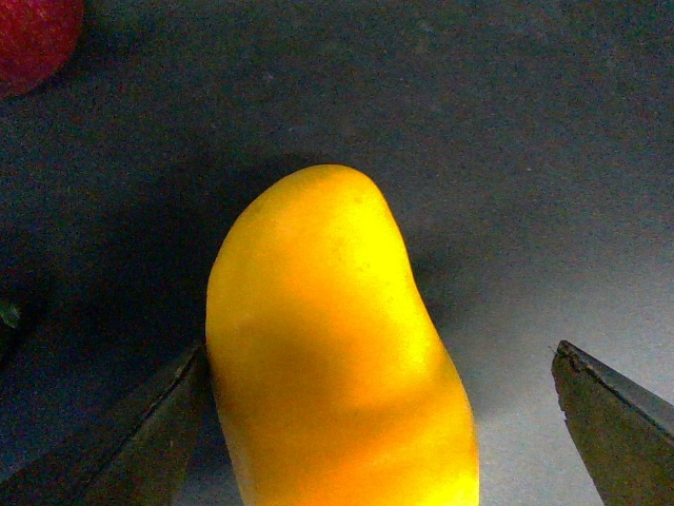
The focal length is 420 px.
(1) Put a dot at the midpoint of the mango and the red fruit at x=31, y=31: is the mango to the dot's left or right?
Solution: right
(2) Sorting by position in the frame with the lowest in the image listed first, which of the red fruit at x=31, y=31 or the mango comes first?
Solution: the mango
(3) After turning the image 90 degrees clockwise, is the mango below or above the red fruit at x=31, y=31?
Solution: below
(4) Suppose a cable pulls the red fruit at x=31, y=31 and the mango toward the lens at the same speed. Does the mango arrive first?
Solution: yes
